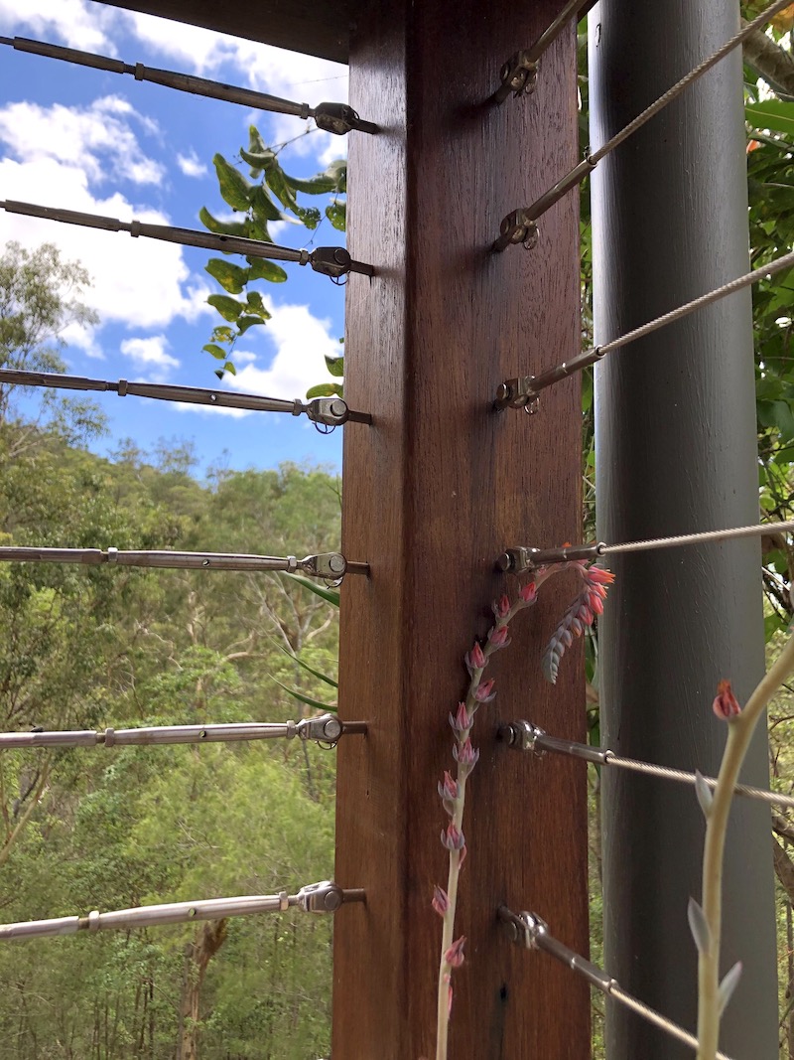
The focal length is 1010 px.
**What's the depth to the metal cable end fitting at pixel (327, 897)?
a: 1199 mm
b: 612 mm**
b

